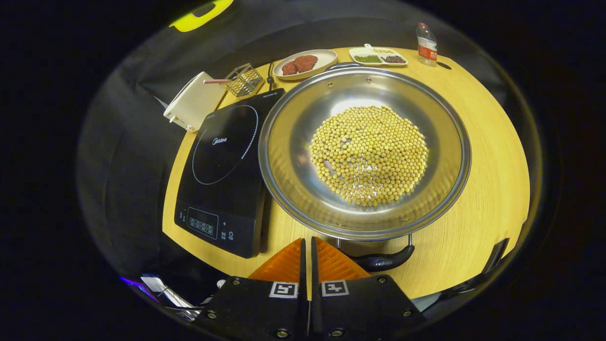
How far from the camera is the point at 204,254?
0.816 feet

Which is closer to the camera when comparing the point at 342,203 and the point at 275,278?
the point at 275,278

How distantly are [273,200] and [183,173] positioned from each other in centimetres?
26.4

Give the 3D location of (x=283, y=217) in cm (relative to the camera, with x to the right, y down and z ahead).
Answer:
(-2.9, 8.0, 22.4)

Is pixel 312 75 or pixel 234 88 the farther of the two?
pixel 234 88

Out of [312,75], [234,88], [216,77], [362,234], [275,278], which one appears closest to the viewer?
[275,278]

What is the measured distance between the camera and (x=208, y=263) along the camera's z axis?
23.6 cm

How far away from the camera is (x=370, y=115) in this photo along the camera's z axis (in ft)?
0.705

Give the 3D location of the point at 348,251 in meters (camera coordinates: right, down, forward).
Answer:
(0.059, 0.120, 0.171)

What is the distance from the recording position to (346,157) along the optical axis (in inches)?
8.06

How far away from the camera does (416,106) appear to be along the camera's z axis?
0.172m

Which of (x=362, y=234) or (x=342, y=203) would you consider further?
(x=342, y=203)

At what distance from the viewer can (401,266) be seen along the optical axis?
133 millimetres

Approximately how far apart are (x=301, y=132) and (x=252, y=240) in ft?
0.625

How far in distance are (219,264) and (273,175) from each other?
0.829 ft

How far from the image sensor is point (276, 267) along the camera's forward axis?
0.087m

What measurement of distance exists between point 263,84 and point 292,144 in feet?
1.144

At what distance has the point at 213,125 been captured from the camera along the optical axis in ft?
1.068

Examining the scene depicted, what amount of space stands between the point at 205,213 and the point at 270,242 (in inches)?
5.13

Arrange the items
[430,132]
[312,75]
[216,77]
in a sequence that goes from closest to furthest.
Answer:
1. [430,132]
2. [312,75]
3. [216,77]

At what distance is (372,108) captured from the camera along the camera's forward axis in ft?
0.712

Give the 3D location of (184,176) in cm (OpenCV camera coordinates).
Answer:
(-29.1, 1.4, 30.0)

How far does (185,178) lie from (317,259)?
1.166 ft
